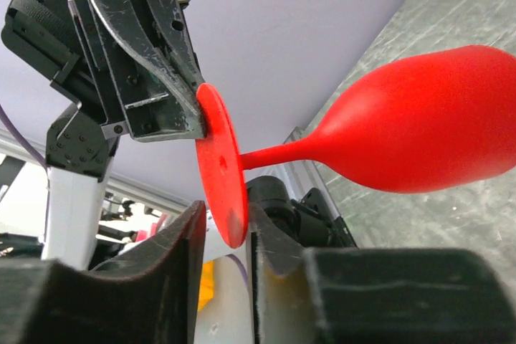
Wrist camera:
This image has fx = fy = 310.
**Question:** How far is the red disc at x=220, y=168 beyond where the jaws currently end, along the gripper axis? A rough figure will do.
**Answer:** Roughly 0.01 m

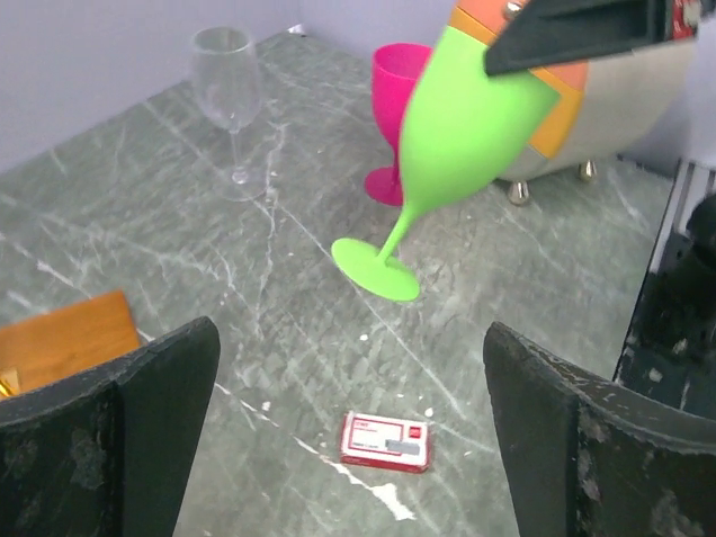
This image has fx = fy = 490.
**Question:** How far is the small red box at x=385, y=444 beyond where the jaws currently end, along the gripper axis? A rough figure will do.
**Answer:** Roughly 0.06 m

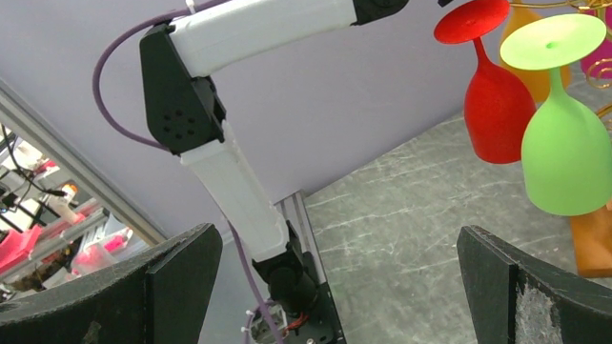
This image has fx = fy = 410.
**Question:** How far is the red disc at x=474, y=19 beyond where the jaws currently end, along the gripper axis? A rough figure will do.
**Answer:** Roughly 0.30 m

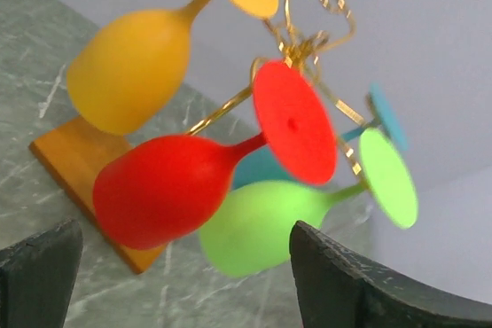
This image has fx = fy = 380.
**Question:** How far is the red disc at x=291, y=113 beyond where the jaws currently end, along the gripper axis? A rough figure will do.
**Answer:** Roughly 0.08 m

